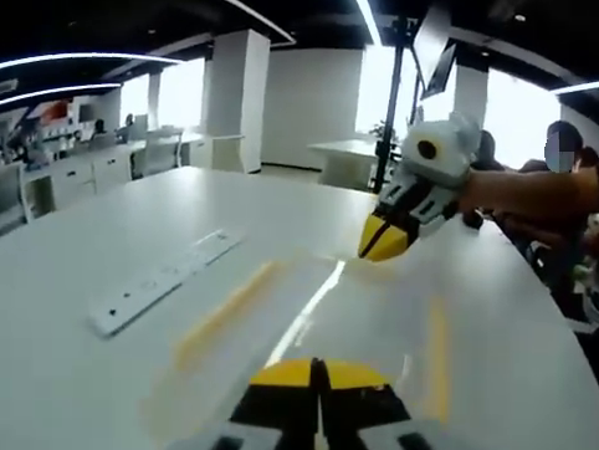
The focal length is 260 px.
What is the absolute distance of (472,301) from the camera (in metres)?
0.30

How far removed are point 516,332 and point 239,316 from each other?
0.35 meters

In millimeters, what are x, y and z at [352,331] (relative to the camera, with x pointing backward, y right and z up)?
(-252, 54, -110)

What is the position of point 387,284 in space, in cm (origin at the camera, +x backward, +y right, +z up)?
(-33.7, 11.9, -8.0)

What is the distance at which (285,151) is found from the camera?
538.0 cm

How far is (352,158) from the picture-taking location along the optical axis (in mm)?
2187

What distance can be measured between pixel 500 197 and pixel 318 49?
5497 mm

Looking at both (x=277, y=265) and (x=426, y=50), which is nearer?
(x=277, y=265)

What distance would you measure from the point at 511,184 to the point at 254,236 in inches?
16.14

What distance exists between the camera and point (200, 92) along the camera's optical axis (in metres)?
5.23

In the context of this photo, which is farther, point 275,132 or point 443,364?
point 275,132

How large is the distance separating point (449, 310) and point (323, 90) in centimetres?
525.0

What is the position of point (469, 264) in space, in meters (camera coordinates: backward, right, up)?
(-0.401, 0.309, -0.069)

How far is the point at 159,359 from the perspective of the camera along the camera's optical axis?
191 millimetres

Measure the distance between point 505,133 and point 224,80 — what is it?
5.28m

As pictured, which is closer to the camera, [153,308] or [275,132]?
[153,308]

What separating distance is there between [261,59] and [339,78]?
156.3cm

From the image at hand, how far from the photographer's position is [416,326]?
0.843 feet

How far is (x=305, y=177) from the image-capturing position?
461.2cm

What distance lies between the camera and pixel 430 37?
0.65 meters

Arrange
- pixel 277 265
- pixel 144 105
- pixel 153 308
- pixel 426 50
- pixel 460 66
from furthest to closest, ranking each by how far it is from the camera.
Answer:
pixel 144 105, pixel 460 66, pixel 426 50, pixel 277 265, pixel 153 308

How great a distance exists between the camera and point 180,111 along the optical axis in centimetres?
554.9

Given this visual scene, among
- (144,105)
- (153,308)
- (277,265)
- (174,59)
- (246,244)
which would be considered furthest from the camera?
(144,105)
